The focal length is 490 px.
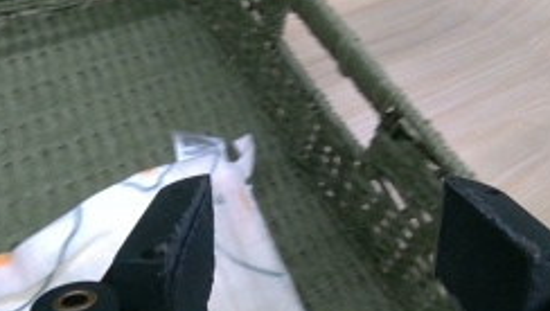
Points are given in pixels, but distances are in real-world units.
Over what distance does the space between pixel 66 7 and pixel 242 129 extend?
0.162 meters

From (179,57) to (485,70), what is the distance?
235 mm

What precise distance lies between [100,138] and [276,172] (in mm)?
109

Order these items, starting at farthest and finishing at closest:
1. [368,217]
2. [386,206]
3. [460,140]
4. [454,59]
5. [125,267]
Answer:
[454,59] → [460,140] → [368,217] → [386,206] → [125,267]

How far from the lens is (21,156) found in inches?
11.38

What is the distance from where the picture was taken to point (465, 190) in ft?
0.309

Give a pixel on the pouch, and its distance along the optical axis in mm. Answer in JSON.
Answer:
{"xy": [262, 289], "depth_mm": 250}

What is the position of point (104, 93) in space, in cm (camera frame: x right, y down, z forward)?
(-11.0, -4.0, 32.1)

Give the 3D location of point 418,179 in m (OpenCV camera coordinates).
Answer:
(0.059, 0.010, 0.199)

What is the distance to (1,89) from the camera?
1.030ft

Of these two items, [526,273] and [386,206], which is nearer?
[526,273]

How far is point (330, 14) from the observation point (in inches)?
8.51

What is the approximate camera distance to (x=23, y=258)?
0.241 m

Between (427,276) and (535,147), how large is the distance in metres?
0.180

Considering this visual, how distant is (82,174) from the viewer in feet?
0.941

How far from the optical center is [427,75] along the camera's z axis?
0.373 meters

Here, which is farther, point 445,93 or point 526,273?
point 445,93

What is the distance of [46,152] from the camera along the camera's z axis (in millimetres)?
293
